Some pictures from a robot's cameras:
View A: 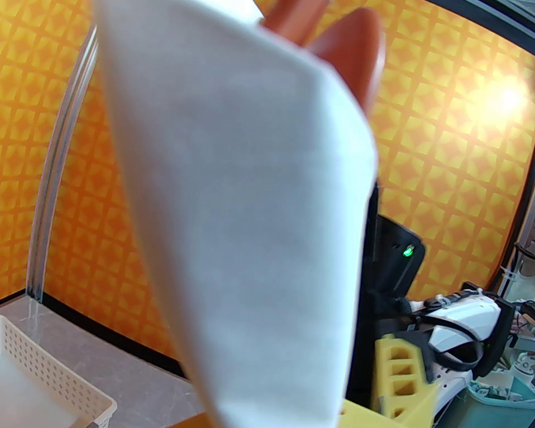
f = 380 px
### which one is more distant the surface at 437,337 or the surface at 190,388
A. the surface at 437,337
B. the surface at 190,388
B

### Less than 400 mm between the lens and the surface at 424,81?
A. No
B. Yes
A

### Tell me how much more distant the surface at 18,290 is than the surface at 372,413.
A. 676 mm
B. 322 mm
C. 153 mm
A

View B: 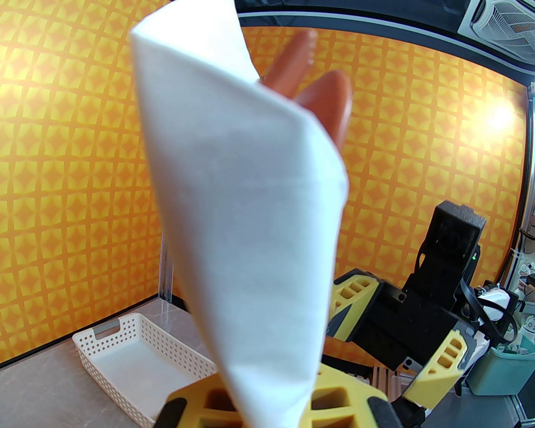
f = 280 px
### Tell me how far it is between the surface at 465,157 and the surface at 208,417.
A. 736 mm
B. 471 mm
A

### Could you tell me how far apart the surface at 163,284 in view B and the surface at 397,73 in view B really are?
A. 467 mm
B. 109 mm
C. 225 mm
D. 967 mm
D

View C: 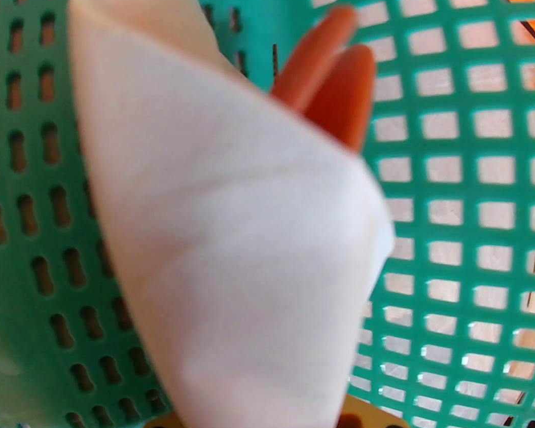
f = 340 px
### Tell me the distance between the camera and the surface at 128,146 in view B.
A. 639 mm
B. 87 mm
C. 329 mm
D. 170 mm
A

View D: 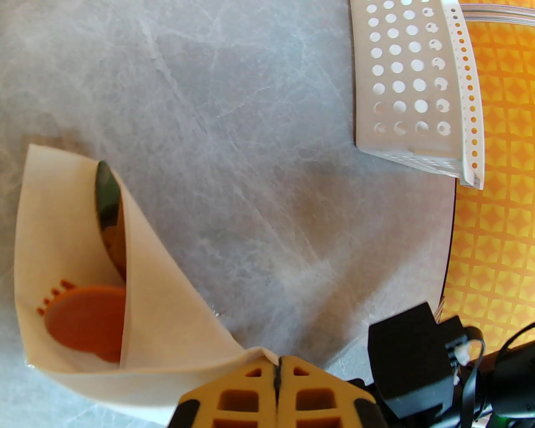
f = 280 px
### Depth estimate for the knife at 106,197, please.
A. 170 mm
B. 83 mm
B

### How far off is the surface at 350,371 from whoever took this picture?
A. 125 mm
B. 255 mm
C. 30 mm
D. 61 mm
B

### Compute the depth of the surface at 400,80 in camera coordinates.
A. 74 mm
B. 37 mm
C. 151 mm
C

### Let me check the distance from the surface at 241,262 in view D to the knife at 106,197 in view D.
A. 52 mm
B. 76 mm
B

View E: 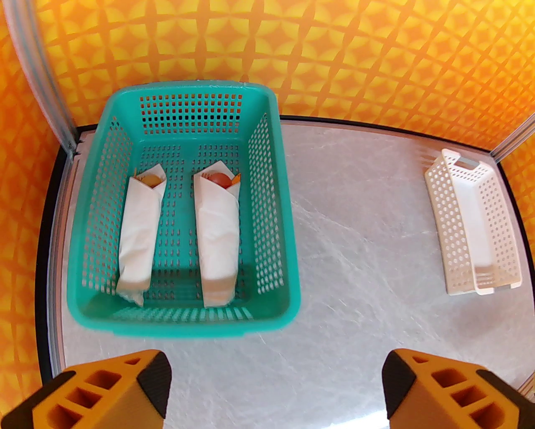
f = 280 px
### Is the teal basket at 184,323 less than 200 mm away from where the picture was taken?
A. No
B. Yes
A

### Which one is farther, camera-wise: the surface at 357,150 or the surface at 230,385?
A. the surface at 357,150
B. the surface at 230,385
A

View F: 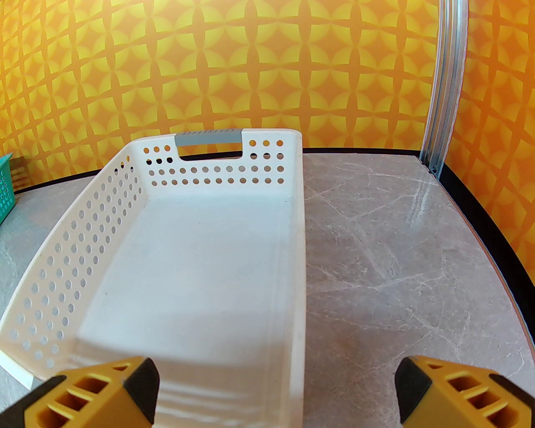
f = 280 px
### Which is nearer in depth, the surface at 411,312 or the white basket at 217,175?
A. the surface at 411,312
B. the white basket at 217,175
A

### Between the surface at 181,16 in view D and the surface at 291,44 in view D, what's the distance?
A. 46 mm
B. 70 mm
B

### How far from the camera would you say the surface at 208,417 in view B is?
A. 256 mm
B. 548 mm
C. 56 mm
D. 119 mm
C

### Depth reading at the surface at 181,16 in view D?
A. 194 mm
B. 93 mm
B

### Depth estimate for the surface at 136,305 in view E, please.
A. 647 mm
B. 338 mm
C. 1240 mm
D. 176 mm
B

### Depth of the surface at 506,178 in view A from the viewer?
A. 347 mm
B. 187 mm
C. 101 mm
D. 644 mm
D

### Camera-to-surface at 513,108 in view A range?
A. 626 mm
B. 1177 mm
A

